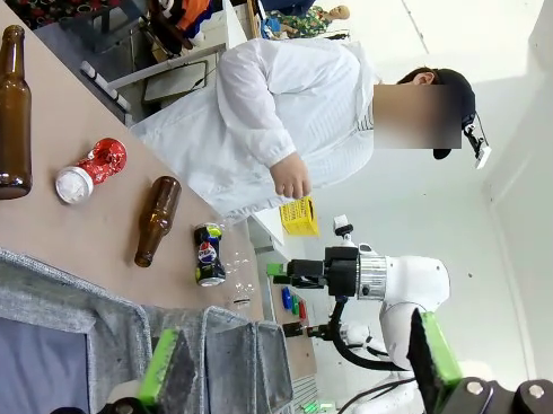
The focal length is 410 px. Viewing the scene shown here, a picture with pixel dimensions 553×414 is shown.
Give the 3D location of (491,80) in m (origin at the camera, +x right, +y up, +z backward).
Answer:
(1.373, 0.821, -2.298)

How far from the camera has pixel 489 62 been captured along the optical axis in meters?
2.320

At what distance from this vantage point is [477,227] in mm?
3779

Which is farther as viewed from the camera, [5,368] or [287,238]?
[287,238]

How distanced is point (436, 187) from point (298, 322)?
2.263 meters

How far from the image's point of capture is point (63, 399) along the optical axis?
36.6cm

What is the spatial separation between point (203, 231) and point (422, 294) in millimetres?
459

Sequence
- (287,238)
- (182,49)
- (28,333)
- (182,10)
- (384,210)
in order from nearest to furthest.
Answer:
1. (28,333)
2. (182,10)
3. (182,49)
4. (287,238)
5. (384,210)

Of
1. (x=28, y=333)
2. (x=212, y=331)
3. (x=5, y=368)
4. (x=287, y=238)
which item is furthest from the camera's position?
(x=287, y=238)

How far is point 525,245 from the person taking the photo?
10.211ft

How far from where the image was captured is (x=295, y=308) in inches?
103.26

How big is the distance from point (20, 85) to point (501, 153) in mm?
3584

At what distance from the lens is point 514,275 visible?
3.454 m

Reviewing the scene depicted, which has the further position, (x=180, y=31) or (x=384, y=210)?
(x=384, y=210)

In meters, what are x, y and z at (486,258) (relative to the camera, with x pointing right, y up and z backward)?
(2.053, -0.495, -3.619)

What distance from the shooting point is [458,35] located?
3.787m

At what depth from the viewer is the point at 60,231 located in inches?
17.46

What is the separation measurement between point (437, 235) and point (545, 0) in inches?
101.22

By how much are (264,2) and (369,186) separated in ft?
6.692

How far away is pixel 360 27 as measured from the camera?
4.204 m

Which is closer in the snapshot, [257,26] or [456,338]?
[257,26]

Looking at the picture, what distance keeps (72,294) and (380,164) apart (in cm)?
355.4

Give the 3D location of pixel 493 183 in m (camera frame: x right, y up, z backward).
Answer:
(2.115, 0.244, -3.612)
